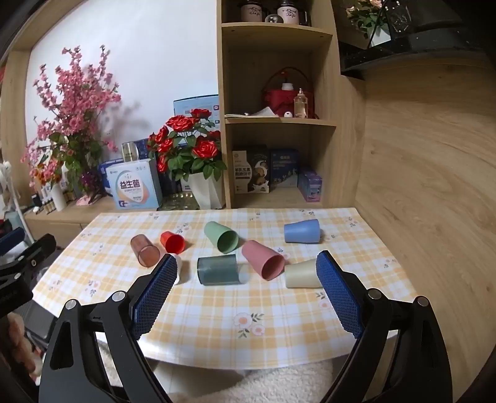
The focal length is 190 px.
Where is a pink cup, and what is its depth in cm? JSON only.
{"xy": [263, 259], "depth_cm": 41.7}
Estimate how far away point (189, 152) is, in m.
0.631
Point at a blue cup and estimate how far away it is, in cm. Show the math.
Location: (301, 232)
Edge pixels: (303, 220), (303, 243)
Size in the image = 243 - 220 = 23 px
Actual size ≈ 6.7 cm
Depth = focal length * actual size / size in the image = 190 * 6.7 / 23 = 55.3 cm
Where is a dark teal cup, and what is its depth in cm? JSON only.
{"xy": [218, 270], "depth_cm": 40.6}
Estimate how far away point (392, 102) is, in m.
0.394
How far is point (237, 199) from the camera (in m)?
0.903
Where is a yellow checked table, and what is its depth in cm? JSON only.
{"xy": [217, 335], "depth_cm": 30.9}
